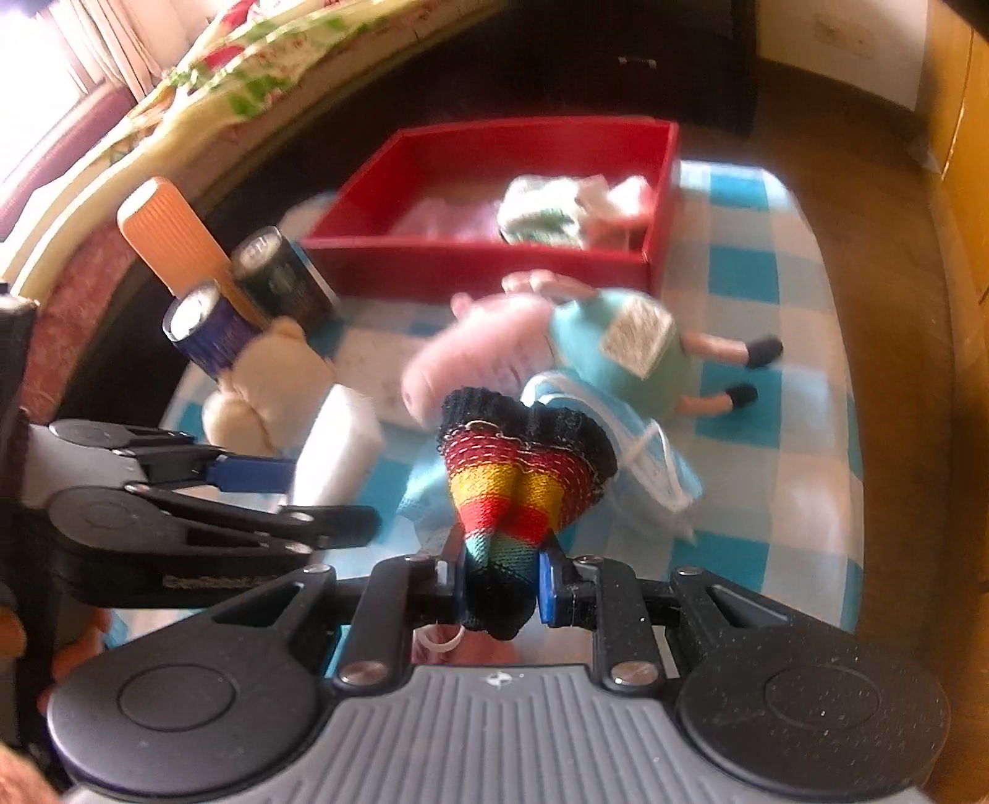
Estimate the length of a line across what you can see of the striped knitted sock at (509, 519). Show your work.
Physical size: about 6.6 cm
Edges: (483, 630), (537, 404)
Size in the image = sqrt((537 - 483)^2 + (630 - 404)^2) = 232 px
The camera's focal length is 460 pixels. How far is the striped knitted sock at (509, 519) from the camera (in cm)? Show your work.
Depth = focal length * physical size / size in the image = 460 * 6.6 / 232 = 13.1 cm
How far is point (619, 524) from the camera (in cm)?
24.4
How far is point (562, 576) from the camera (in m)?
0.095
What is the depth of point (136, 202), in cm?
23.9
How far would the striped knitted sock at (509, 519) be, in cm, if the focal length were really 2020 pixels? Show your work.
Depth = focal length * physical size / size in the image = 2020 * 6.6 / 232 = 57.5 cm
